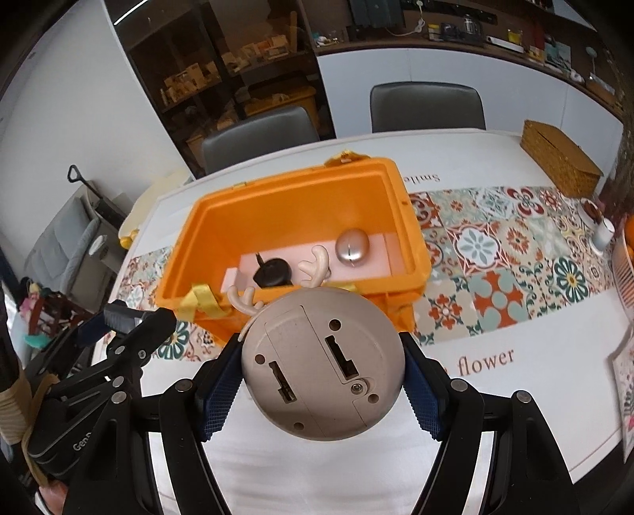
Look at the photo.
- Tell me the distance between the point at <412, 165> and the bin near <412, 233>. In mm, please. Answer in JSON.
- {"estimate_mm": 380}
- Tell me the distance between the point at <413, 169> and the point at <294, 318>. In mm, please. Answer in JSON.
- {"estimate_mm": 519}
- Tell me the distance between the point at <394, 179> and the point at <307, 205>. In mm, please. Answer in JSON.
- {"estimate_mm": 133}
- Tell me the distance between the point at <490, 397> and the point at <131, 201>. In mm, please. Answer in JSON.
- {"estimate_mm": 2415}
- Could you estimate how far the point at <394, 179> is from the camera in mm? Answer in JSON.
- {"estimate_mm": 259}
- Find which of the point at <131, 201> and the bin near <412, 233> lies farther from the camera. Answer in JSON.
- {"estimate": "point at <131, 201>"}
